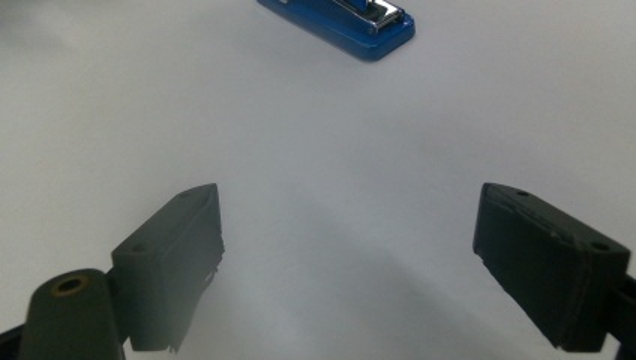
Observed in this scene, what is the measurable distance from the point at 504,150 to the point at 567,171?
29 mm

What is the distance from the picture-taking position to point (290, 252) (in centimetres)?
14.7

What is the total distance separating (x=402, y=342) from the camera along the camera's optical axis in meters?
0.124

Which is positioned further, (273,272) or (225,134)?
(225,134)

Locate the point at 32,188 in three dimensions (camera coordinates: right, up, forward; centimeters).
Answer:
(-16.0, -0.5, 18.1)

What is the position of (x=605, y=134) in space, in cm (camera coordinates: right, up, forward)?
(14.8, 2.3, 16.6)

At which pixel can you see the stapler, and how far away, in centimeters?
(345, 23), 21.8 centimeters

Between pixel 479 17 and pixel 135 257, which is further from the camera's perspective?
pixel 479 17

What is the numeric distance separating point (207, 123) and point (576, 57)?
228 millimetres

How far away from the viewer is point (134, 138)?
0.640 ft

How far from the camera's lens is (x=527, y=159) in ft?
0.531

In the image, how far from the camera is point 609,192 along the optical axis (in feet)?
0.486

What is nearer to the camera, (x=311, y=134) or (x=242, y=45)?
(x=311, y=134)

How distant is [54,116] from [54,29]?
113 millimetres

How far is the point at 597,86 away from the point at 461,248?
13.4cm

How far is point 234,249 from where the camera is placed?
0.151 m

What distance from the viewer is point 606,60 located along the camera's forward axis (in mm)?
194

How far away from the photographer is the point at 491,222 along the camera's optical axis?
0.289 ft
